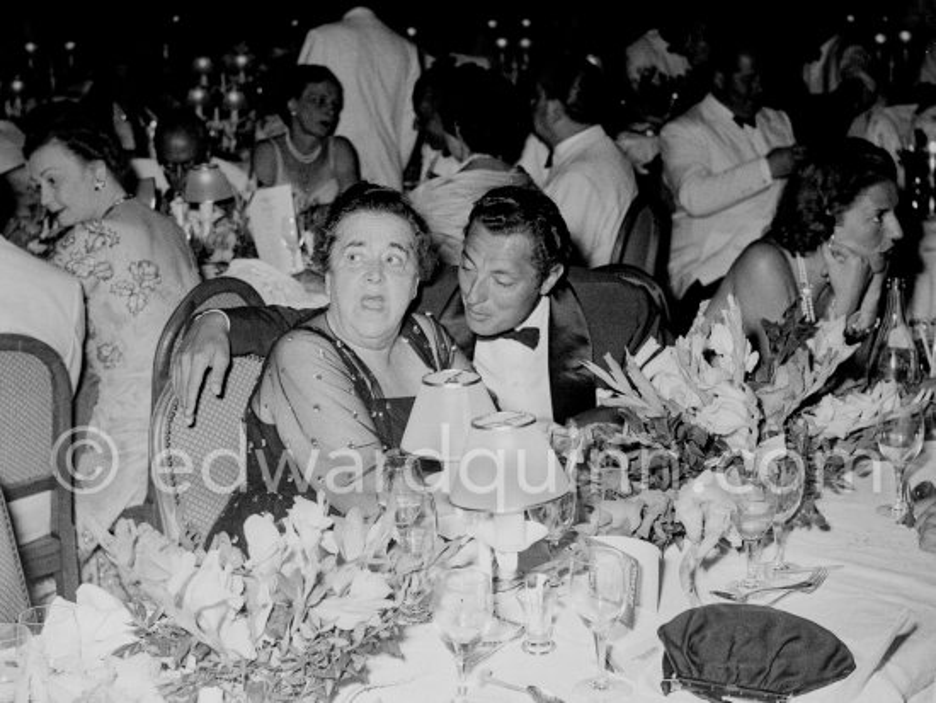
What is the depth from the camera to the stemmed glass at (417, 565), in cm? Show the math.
Edge pixels: (413, 495), (419, 622)
Physical size parallel to the image plane ≈ 17.4 cm
Apparent size = √((419 − 413)² + (622 − 495)²) = 127 px
Focal length ≈ 1160 px
Depth = focal length × physical size / apparent size = 1160 × 17.4 / 127 = 158.9 cm
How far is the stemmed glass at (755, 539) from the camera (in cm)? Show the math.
Edge pixels: (758, 479), (745, 587)
Physical size parallel to the image plane ≈ 16.7 cm
Apparent size = √((758 − 745)² + (587 − 479)²) = 109 px
Depth = focal length × physical size / apparent size = 1160 × 16.7 / 109 = 177.7 cm
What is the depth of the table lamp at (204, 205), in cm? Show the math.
Edge pixels: (203, 163), (203, 240)
Physical size parallel to the image plane ≈ 28.9 cm
Apparent size = 240 − 163 = 77 px
Depth = focal length × physical size / apparent size = 1160 × 28.9 / 77 = 435.4 cm
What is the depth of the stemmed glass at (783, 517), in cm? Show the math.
Edge pixels: (786, 448), (786, 573)
Physical size parallel to the image plane ≈ 19.5 cm
Apparent size = 573 − 448 = 125 px
Depth = focal length × physical size / apparent size = 1160 × 19.5 / 125 = 181.0 cm
